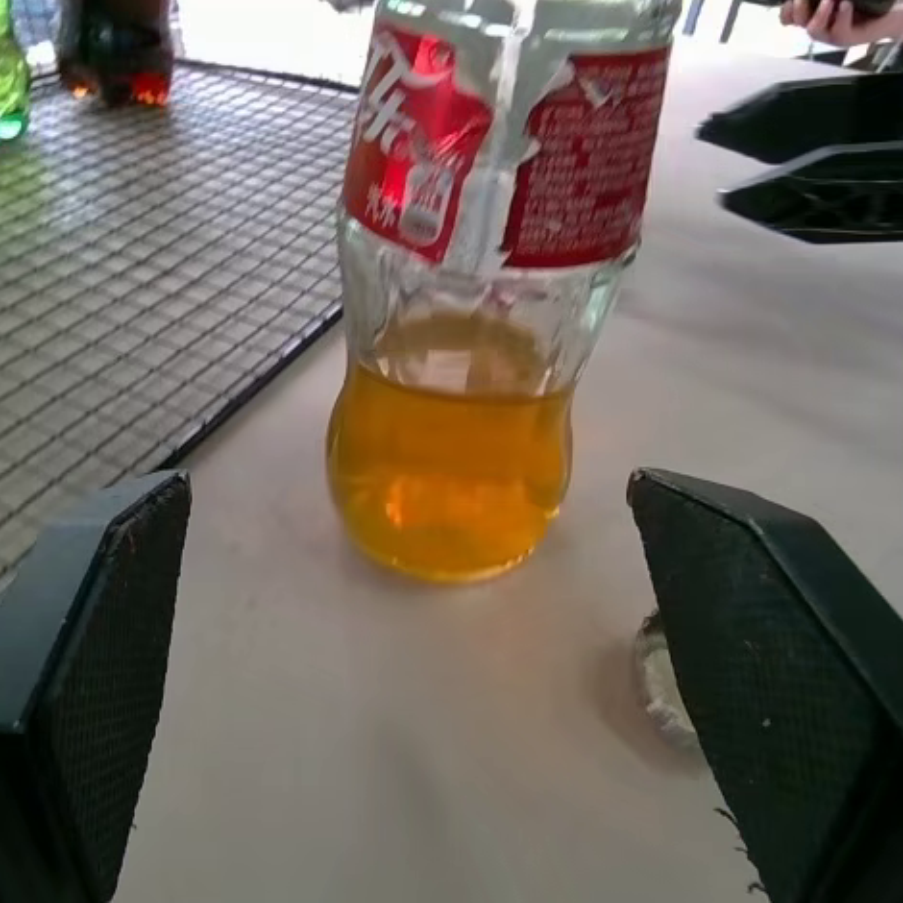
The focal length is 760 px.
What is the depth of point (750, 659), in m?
0.072
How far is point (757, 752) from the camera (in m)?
0.070
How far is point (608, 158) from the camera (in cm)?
12.6
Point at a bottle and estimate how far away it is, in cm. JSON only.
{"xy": [508, 110], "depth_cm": 12.1}
